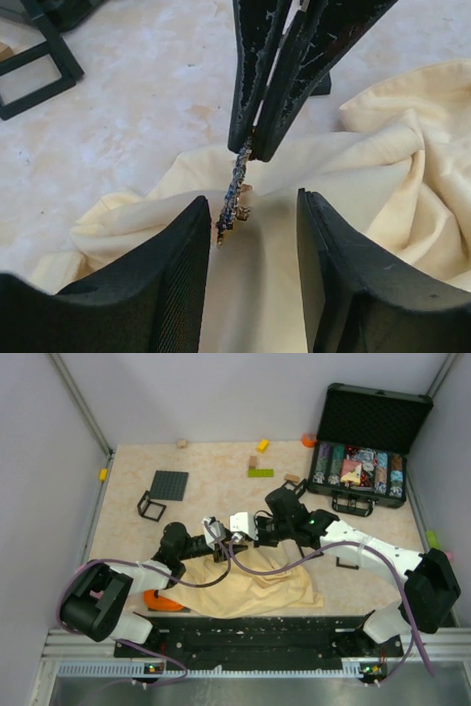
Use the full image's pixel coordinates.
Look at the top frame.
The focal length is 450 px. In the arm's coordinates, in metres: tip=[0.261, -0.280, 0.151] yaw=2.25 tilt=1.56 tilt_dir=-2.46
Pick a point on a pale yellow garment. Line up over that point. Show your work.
Pale yellow garment: at (431, 157)
Where the gripper would land: (292, 329)
Offset right in the image ≈ 0.096 m
Offset up in the image ≈ 0.098 m
Image right, in the arm's axes = (cos(yaw), sin(yaw)) = (cos(2.25), sin(2.25)) = (-0.628, 0.778)
Image up, in the arm's axes = (-sin(yaw), cos(yaw)) = (-0.778, -0.628)
Move = offset right × image right + offset up × image up = 0.096 × (-0.628, 0.778) + 0.098 × (-0.778, -0.628) = (-0.137, 0.013) m
Goal = tip + move = (0.261, -0.280) + (-0.137, 0.013) = (0.124, -0.267) m
Length of the move = √((-0.137)² + 0.013²) = 0.138 m
Lined up already (within 0.02 m)? 0.138 ≥ 0.02, so no
